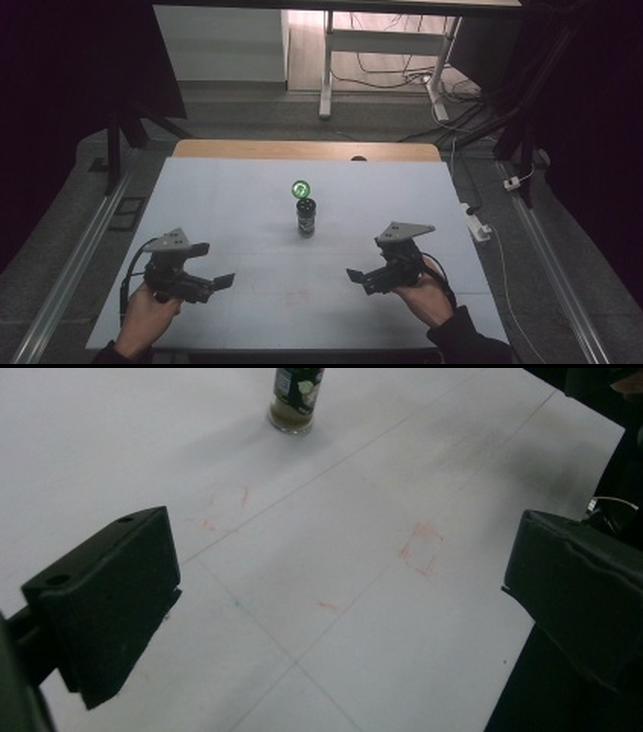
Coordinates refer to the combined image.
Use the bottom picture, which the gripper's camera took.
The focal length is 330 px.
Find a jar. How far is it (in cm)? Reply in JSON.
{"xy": [297, 397], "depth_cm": 26.0}
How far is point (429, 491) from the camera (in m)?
0.295
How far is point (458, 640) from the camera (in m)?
0.223
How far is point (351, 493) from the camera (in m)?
0.270
